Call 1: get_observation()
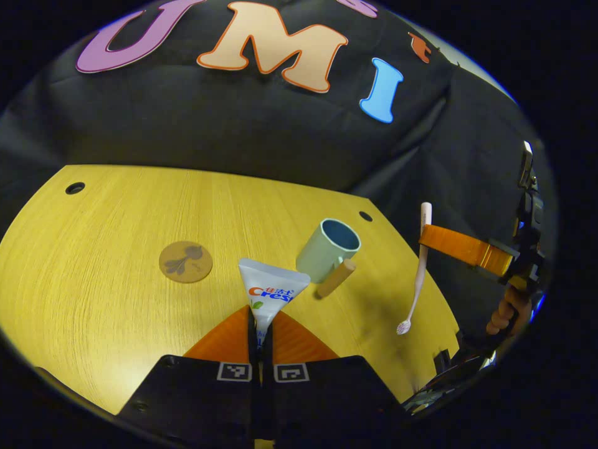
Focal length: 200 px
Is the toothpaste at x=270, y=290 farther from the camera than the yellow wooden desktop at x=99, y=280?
Nope
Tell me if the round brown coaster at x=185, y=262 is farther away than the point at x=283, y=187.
Nope
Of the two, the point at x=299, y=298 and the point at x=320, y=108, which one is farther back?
point at x=320, y=108
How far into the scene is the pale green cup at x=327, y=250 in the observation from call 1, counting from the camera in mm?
291
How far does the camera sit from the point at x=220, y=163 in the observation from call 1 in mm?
480
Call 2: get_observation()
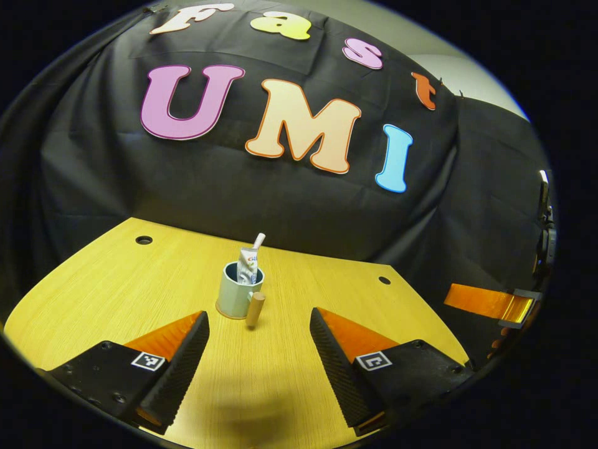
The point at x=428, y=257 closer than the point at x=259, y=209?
Nope
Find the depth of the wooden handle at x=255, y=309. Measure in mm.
301
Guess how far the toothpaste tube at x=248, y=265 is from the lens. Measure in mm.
318
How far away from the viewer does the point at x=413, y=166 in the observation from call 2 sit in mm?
727
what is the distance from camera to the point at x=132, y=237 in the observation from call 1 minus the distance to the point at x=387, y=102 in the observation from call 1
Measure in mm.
-280
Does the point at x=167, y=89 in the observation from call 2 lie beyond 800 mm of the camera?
Nope
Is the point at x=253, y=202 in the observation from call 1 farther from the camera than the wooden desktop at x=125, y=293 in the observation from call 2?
Yep
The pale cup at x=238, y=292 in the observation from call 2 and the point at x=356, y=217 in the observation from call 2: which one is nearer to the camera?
pale cup at x=238, y=292 in the observation from call 2
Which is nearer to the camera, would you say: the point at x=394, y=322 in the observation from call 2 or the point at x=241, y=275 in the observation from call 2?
point at x=241, y=275 in the observation from call 2
